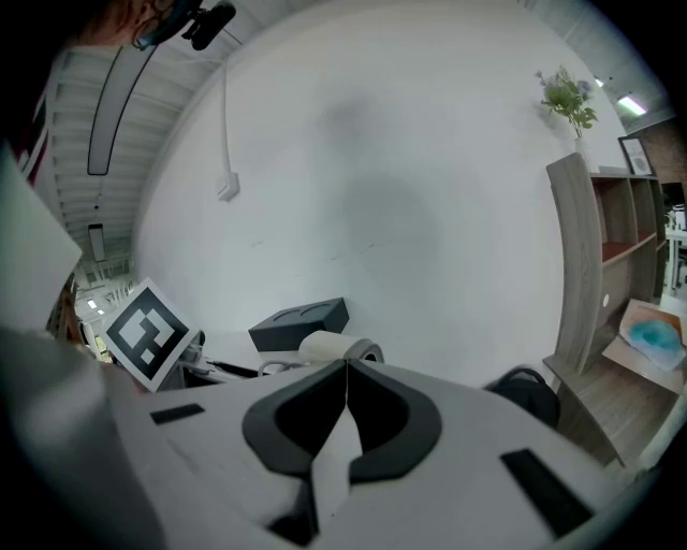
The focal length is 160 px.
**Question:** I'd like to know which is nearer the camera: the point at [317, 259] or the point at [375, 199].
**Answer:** The point at [375, 199].

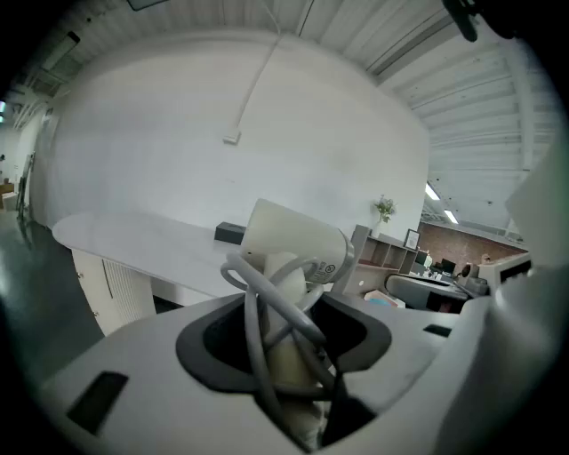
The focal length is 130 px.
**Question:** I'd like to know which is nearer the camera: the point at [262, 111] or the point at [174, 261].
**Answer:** The point at [174, 261].

